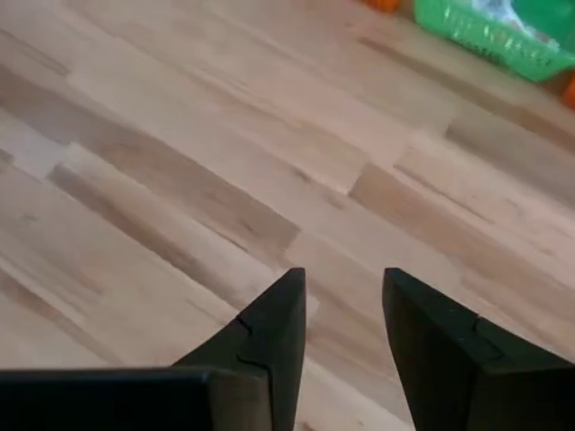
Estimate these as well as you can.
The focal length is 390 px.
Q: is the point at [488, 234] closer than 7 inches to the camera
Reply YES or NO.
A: NO
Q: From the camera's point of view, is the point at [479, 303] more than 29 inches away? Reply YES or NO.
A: NO
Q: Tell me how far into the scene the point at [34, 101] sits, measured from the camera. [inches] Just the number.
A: 15.5
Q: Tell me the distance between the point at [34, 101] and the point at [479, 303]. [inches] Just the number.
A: 17.8
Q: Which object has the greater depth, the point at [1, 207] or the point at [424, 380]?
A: point at [1, 207]
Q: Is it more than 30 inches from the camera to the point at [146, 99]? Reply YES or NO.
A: NO
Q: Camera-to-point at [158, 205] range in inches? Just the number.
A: 14.1
